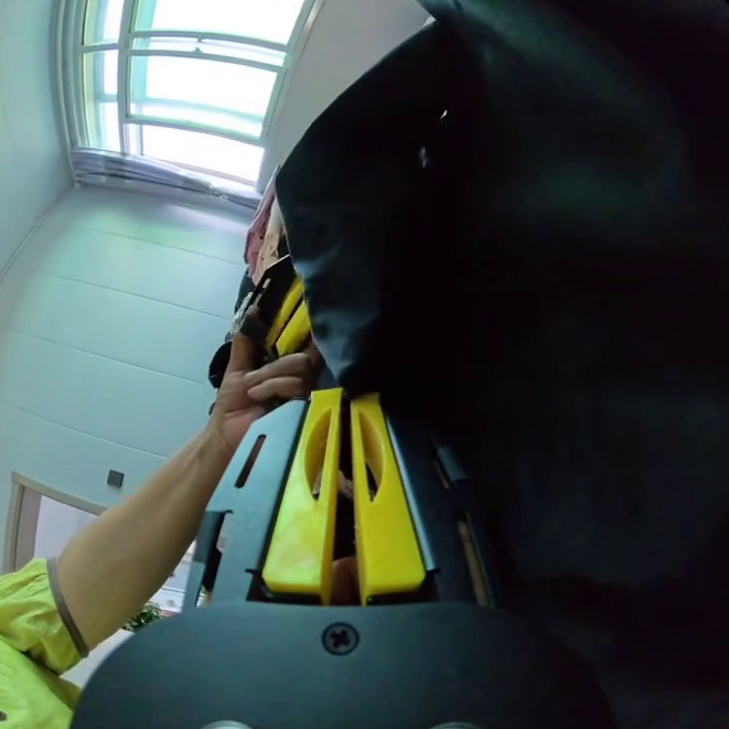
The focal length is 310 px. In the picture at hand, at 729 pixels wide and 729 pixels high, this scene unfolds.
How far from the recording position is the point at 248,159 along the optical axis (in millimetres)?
2316

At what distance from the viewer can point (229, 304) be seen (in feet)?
7.66

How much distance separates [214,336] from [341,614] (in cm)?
246.4

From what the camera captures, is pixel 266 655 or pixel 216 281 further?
pixel 216 281

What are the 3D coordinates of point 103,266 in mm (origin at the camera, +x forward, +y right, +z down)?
(2045, -2206, -934)

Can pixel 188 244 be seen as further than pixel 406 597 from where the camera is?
Yes

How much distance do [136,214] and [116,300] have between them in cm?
96.8

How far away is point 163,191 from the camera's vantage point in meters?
2.40

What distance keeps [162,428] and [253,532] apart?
7.489 feet

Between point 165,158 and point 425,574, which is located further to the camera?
point 165,158

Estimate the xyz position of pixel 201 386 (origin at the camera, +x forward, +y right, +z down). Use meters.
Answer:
(2.043, -1.172, 0.131)

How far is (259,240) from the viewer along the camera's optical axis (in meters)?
0.96

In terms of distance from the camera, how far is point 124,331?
6.427 ft

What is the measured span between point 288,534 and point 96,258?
3.21 metres

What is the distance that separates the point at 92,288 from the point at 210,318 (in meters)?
1.13

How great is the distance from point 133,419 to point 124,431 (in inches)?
4.47

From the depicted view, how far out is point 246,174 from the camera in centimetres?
245.3

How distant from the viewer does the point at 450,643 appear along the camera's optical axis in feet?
0.12

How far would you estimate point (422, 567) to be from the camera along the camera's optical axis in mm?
58

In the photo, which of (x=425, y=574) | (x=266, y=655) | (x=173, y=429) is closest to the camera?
(x=266, y=655)

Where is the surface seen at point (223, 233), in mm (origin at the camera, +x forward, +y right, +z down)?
(2534, -1247, -1220)

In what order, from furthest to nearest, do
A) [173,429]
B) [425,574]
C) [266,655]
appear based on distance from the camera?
[173,429] → [425,574] → [266,655]

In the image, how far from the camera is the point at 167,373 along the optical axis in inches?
78.19
